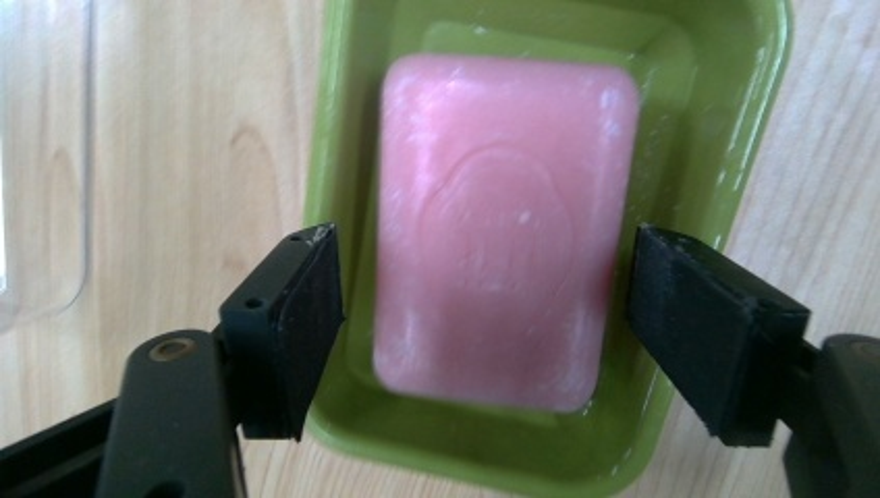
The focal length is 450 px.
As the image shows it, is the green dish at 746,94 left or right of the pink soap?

right

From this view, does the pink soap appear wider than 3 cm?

yes

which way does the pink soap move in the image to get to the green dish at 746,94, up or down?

up

